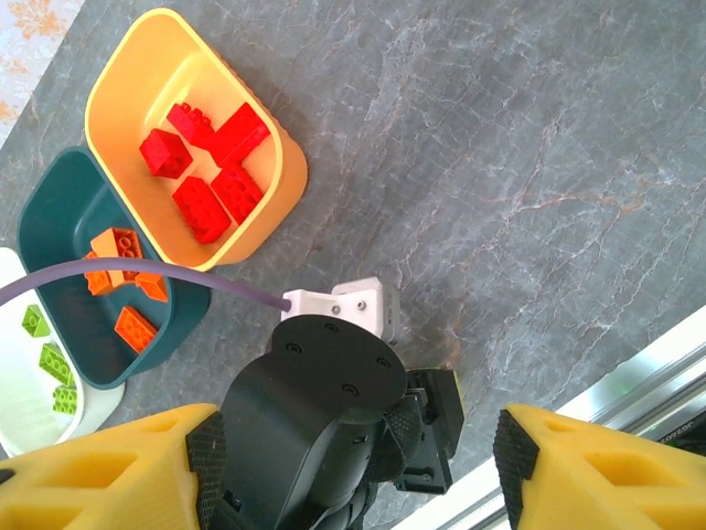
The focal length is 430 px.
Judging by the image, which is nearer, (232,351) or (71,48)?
(232,351)

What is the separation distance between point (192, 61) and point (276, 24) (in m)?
0.10

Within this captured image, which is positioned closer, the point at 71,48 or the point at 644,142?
the point at 644,142

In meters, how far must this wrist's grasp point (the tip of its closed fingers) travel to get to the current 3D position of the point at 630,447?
0.05

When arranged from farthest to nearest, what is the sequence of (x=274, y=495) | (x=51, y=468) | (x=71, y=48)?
(x=71, y=48)
(x=274, y=495)
(x=51, y=468)

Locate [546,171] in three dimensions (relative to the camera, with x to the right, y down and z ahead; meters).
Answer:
(0.143, -0.068, 0.324)

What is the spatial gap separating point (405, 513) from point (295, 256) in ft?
0.81

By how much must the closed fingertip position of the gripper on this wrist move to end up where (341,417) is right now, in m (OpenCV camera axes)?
(-0.006, 0.016, 0.049)

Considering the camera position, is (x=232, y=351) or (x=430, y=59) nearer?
(x=430, y=59)

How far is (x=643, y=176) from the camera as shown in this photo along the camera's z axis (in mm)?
299

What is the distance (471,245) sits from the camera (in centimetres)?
34.6

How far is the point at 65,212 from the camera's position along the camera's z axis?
509 millimetres

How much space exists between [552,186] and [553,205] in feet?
0.05

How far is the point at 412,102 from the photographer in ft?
1.21

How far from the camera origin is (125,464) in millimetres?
68

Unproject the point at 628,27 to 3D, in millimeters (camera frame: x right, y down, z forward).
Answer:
(192, -166, 303)

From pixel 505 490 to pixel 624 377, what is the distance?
26.8 centimetres

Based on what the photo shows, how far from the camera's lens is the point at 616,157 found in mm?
306

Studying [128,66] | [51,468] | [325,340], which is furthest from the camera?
[128,66]

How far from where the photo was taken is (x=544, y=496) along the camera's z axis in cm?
7.1

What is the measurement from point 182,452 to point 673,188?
1.112ft

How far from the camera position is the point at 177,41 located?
17.14 inches

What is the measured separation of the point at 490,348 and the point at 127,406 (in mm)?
422

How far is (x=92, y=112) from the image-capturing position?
43.7cm

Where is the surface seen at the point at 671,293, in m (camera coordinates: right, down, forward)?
(0.214, 0.022, 0.291)

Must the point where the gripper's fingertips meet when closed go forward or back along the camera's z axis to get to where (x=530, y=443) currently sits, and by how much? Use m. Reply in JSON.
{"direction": "back", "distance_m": 0.017}

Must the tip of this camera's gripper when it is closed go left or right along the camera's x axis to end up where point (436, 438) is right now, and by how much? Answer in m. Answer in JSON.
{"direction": "right", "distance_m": 0.045}
